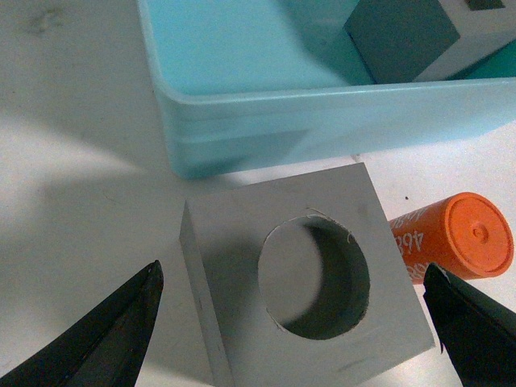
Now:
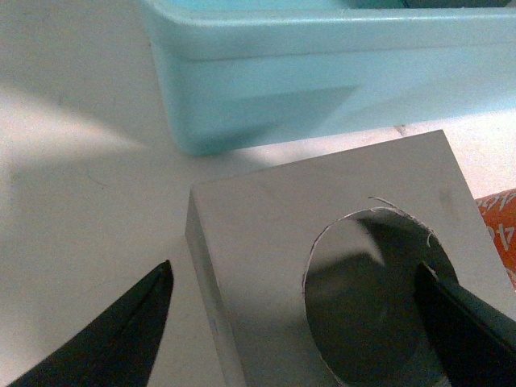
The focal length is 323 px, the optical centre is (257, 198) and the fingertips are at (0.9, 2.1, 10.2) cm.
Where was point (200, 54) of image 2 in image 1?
[193, 117]
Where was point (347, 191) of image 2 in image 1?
[291, 203]
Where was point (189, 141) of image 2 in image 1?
[184, 168]
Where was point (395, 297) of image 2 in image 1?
[325, 278]
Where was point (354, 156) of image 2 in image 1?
[297, 181]
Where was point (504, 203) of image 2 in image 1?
[419, 215]
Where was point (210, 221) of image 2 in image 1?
[196, 225]
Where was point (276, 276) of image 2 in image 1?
[239, 260]
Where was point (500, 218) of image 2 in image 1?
[415, 227]
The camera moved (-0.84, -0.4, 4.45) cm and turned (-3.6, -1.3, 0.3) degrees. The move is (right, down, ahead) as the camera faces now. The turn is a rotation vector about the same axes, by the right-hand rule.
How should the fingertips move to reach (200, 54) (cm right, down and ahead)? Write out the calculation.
In image 1: (193, 117)
Lens distortion: small
Without the rotation = (193, 117) rotated by (3.6, 1.3, -0.3) degrees = (199, 96)
Parallax in y = 96 − 54 = 42 px
Pixels from centre = 96 − 198 = -102 px
Depth = (focal length × move down − pixels from centre × move ahead) / parallax = (323 × (-0.4) − (-102) × 4.45) / 42 = (-129.2 − (-453.9)) / 42 = 324.7 / 42 = 7.7 cm
Right of the camera = (x − centre x) × depth / focal length = (200 − 257) × 7.7 / 323 = -1.4 cm
Down from the camera = (y − centre y) × depth / focal length = (54 − 198) × 7.7 / 323 = -3.4 cm
Offset = (right, down, depth) − fingertips = (-1.4, -3.4, 7.7) − (0.9, 2.1, 10.2) = (-2.3, -5.5, -2.5) cm
If I closed now, would that point be between the fingertips? no
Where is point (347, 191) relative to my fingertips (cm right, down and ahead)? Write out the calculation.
In image 1: (291, 203)
Lens distortion: small
Without the rotation = (291, 203) rotated by (3.6, 1.3, -0.3) degrees = (298, 182)
Parallax in x = 298 − 347 = -49 px
Pixels from centre = 298 − 257 = 41 px
Depth = (focal length × move right − pixels from centre × move ahead) / parallax = (323 × (-0.84) − 41 × 4.45) / (-49) = (-271.32 − 182.45) / (-49) = -453.77 / (-49) = 9.3 cm
Right of the camera = (x − centre x) × depth / focal length = (347 − 257) × 9.3 / 323 = 2.6 cm
Down from the camera = (y − centre y) × depth / focal length = (191 − 198) × 9.3 / 323 = -0.2 cm
Offset = (right, down, depth) − fingertips = (2.6, -0.2, 9.3) − (0.9, 2.1, 10.2) = (1.7, -2.3, -0.9) cm
If I closed now, would that point be between the fingertips? no
